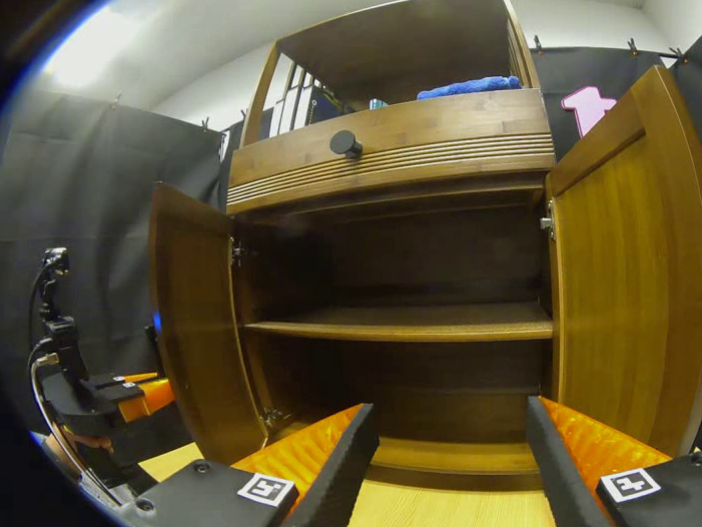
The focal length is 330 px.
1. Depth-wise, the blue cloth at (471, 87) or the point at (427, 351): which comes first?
The blue cloth at (471, 87)
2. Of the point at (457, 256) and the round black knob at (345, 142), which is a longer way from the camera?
The point at (457, 256)
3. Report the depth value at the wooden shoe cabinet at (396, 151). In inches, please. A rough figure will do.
About 18 in
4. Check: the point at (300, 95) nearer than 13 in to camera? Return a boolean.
False
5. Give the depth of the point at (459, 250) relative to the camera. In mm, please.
About 886 mm
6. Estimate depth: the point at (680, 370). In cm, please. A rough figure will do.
About 9 cm
